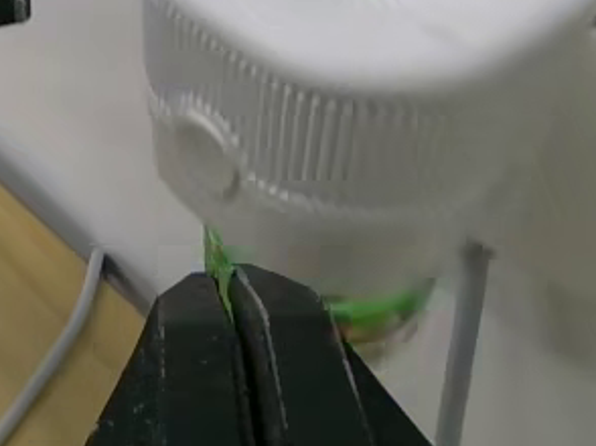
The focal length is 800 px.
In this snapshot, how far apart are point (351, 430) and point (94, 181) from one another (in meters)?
0.353

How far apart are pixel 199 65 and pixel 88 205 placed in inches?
12.82

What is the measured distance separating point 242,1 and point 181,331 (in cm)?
5.1

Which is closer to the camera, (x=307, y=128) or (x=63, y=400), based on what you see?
(x=307, y=128)

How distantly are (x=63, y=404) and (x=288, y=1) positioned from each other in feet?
0.948

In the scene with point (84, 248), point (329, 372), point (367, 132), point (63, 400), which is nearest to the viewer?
point (329, 372)

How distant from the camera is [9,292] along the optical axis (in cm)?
40.2

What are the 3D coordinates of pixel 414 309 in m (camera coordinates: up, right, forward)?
(-0.015, 0.020, 0.142)

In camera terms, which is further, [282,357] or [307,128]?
[307,128]

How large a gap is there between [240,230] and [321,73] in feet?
0.103

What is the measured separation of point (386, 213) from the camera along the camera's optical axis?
112 mm

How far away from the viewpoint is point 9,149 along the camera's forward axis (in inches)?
18.77

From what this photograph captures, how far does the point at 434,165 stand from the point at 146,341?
0.167 feet

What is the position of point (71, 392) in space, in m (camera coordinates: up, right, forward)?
(-0.079, -0.104, 0.356)

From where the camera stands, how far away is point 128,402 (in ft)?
0.223

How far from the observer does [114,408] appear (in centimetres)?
6.8

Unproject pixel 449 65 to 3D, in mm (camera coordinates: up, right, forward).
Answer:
(19, 18, 101)

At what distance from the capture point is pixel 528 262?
18.5 centimetres

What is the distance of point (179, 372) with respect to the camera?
2.75 inches

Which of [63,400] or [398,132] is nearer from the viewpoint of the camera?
[398,132]

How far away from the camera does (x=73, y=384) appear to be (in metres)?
0.360

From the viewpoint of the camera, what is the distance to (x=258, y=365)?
0.074 meters

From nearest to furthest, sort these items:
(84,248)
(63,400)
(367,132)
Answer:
(367,132)
(63,400)
(84,248)
